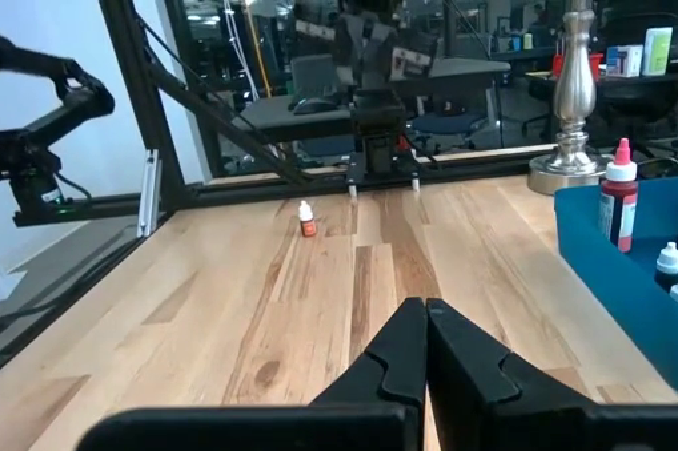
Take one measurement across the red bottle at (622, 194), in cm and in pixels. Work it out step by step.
Actual size ≈ 3.4 cm
Endpoints: (602, 193), (637, 196)
Apparent size = √((637 − 602)² + (196 − 193)²) = 35 px
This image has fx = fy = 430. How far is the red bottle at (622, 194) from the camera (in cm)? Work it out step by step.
Depth = focal length × actual size ÷ apparent size = 430 × 3.4 ÷ 35 = 41.8 cm
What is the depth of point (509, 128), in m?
3.746
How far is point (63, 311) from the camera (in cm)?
47.7
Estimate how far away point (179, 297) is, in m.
0.478
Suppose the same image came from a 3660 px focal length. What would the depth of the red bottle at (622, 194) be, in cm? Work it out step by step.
Depth = focal length × actual size ÷ apparent size = 3660 × 3.4 ÷ 35 = 355.5 cm
